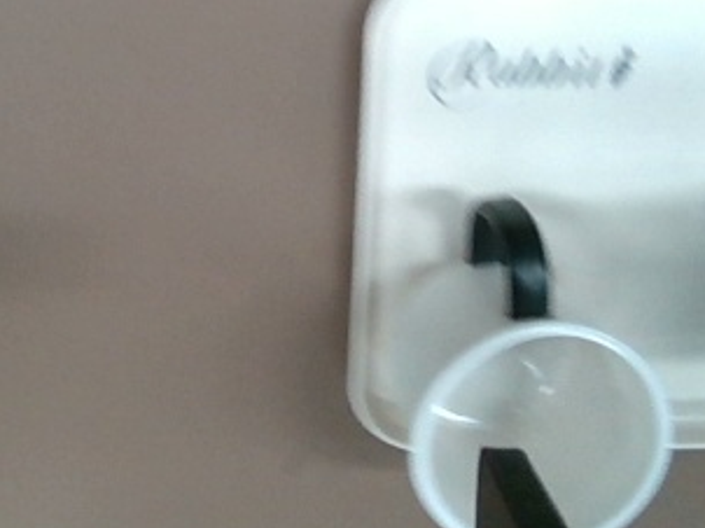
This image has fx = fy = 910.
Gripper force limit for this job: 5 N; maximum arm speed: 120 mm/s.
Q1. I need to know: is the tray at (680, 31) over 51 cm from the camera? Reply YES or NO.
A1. NO

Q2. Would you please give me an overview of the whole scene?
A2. The view looks down on a plain brownish surface with a white, rounded-corner object on the right that has dark script lettering on it. A translucent round container with a pale rim sits at its lower edge, with a black curved piece above it and another black piece at the bottom of the view. The image is somewhat blurry.

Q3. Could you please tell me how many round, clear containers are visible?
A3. Just one.

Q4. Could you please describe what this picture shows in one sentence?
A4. A clear round cup or container is near the black parts of a gripper, above a white tray-like object with dark script lettering, on a plain brownish surface.

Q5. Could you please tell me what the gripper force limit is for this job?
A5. The gripper force limit for this job is 5 N.

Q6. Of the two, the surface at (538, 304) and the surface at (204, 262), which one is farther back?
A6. I think the surface at (204, 262).

